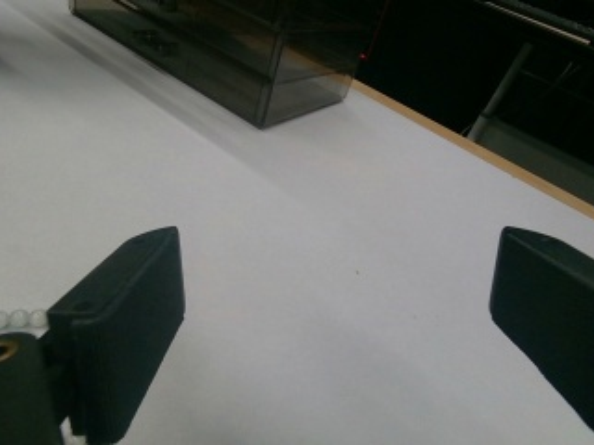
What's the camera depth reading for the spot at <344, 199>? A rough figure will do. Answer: Looks like 26 cm.
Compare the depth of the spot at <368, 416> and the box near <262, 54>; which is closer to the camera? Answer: It's the spot at <368, 416>.
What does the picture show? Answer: A robot gripper's two dark jaws are open over a mostly bare white tabletop, with a smoky see-through box near the far edge.
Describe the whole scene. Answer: Two dark gripper jaws reach in from the left and right over a mostly empty white surface. A smoky, see-through box sits towards the back, and a row of small pale beads is partly visible at the left edge. Beyond the table's wood-coloured edge, the background is dark.
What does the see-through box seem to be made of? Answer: It seems to be made of tinted clear plastic.
